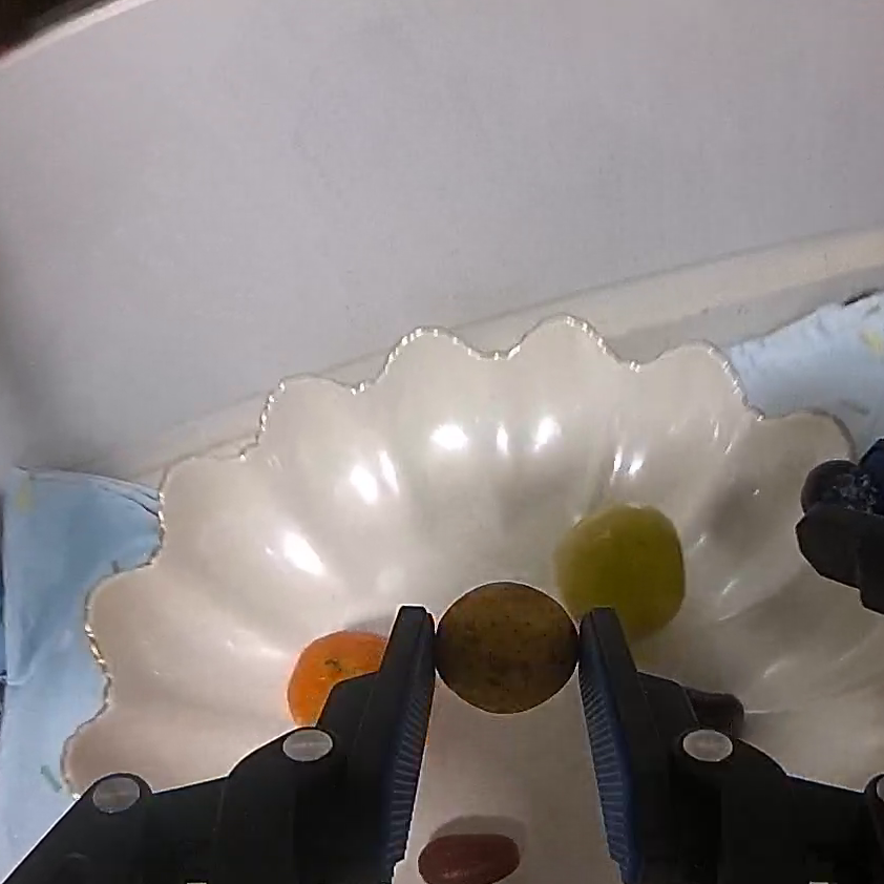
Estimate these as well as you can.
Set the gripper width for the speckled brown-green fruit seen at (504,639): how wide is it? In inches, please. Number only.
Answer: 1.0
In terms of depth, which comes first from the camera: the speckled brown-green fruit seen at (504,639) or the scalloped white bowl seen at (422,483)?
Answer: speckled brown-green fruit
